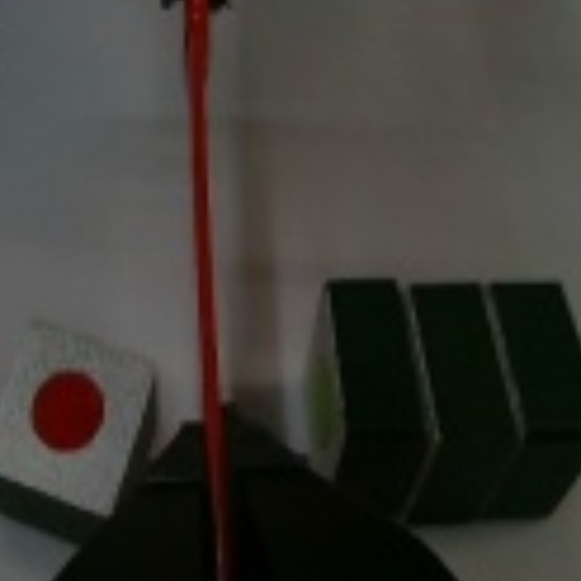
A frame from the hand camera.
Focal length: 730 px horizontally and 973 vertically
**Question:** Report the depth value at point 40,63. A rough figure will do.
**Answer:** Approximately 11 in.

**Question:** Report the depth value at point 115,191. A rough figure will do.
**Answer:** Approximately 10 in.

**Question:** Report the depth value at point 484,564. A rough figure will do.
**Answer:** Approximately 8 in.

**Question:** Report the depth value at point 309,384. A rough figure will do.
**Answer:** Approximately 8 in.

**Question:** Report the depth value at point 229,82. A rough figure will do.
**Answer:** Approximately 11 in.

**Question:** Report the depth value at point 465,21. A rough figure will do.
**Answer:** Approximately 13 in.

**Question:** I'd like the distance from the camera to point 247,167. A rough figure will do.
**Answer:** Approximately 10 in.

